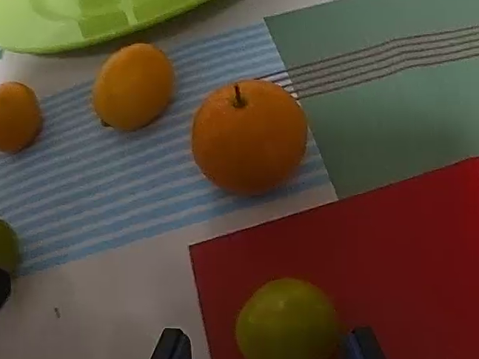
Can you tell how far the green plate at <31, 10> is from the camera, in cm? 24.0 cm
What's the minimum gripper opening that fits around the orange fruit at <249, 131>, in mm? 38 mm
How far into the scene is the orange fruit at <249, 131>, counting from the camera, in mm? 140 mm
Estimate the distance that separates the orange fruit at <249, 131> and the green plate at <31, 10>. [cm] 20.4 cm
